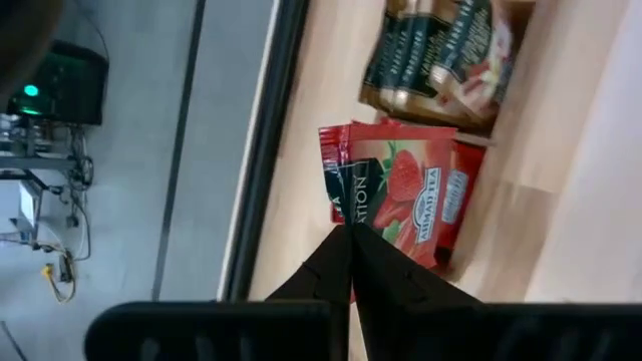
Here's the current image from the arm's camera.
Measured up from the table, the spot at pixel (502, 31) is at 0.051 metres.
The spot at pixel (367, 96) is 0.069 metres above the table.
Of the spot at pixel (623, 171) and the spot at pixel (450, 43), the spot at pixel (450, 43) is higher.
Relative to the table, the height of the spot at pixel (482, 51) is 0.062 metres.
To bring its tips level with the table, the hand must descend 0.148 metres.
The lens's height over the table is 0.245 metres.
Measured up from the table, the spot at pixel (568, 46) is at 0.000 metres.
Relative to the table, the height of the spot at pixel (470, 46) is 0.070 metres.
